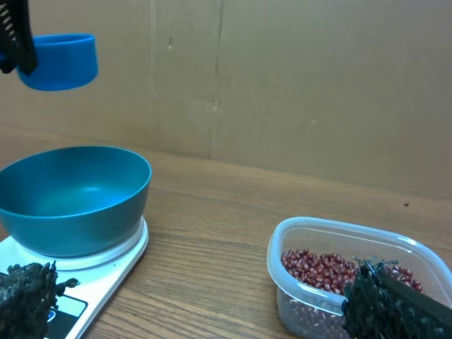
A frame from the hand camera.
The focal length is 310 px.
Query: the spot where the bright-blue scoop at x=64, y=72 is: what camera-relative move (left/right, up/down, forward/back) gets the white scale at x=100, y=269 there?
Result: 3.0 centimeters left, 20.2 centimeters up, 1.7 centimeters back.
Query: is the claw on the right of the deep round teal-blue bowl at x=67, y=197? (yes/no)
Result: Yes.
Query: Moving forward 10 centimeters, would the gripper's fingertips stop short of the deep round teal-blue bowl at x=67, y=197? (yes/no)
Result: Yes.
